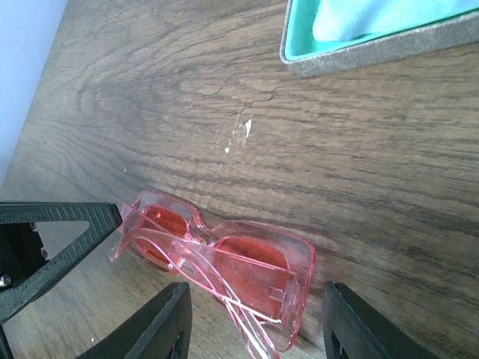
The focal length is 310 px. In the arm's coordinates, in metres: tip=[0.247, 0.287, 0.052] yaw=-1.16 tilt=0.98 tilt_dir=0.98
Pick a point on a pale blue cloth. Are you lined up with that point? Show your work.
Pale blue cloth: pixel (342, 20)
Going straight down, the gripper lands at: (318, 300)
Offset right in the picture ≈ 0.030 m
Offset up in the picture ≈ 0.110 m
Picture right, in the arm's axes = (cos(yaw), sin(yaw)) = (cos(-1.16), sin(-1.16)) = (0.399, -0.917)
Picture up, in the arm's axes = (-sin(yaw), cos(yaw)) = (0.917, 0.399)
Move = offset right × picture right + offset up × picture up = 0.030 × (0.399, -0.917) + 0.110 × (0.917, 0.399) = (0.113, 0.016) m
New position = tip + move = (0.247, 0.287) + (0.113, 0.016) = (0.360, 0.303) m
Length of the move = √(0.113² + 0.016²) = 0.114 m
Lined up (within 0.02 m)? 0.114 ≥ 0.02, so no
